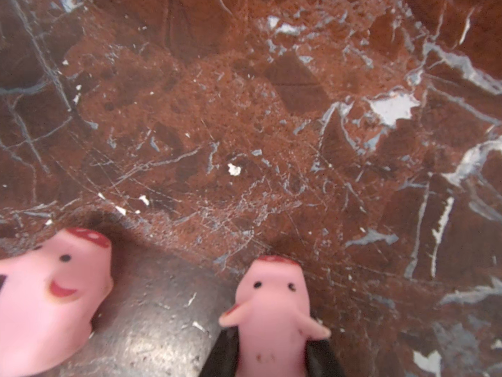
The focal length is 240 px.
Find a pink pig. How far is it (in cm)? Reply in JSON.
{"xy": [58, 284], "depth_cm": 8.0}
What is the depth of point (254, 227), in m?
0.106
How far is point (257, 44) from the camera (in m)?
0.120
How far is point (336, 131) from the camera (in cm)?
11.2
